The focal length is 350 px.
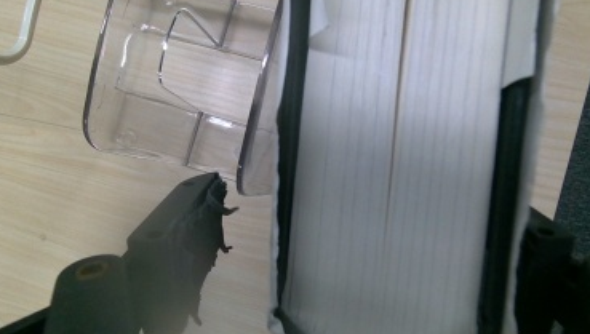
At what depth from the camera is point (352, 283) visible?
0.084m

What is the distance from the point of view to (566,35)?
0.834 ft

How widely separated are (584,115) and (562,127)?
0.879 meters

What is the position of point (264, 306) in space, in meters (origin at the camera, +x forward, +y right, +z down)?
(0.277, -0.024, 0.112)

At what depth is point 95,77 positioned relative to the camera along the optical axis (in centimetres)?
16.7

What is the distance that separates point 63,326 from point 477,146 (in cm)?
8.4

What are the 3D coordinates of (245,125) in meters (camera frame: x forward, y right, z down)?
(0.284, -0.040, -0.034)

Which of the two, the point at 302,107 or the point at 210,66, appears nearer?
the point at 302,107

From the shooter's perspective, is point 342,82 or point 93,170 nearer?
point 342,82

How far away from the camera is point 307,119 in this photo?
0.273 feet

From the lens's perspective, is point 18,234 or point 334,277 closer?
point 334,277

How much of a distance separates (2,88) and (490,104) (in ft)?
1.308

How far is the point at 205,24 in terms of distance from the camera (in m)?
0.293

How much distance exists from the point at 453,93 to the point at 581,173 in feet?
3.630

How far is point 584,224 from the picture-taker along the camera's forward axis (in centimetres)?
89.4

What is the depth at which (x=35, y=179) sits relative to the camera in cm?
31.1

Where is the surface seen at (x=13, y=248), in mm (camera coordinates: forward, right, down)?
(312, -251, 73)

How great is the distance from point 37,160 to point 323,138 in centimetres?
32.8

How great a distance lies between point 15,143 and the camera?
1.036 feet

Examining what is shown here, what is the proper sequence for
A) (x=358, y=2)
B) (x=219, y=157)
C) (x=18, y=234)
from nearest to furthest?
(x=358, y=2) → (x=219, y=157) → (x=18, y=234)

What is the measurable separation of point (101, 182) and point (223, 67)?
0.144 meters

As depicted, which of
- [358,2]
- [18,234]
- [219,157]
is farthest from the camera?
[18,234]

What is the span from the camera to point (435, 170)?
0.071 m
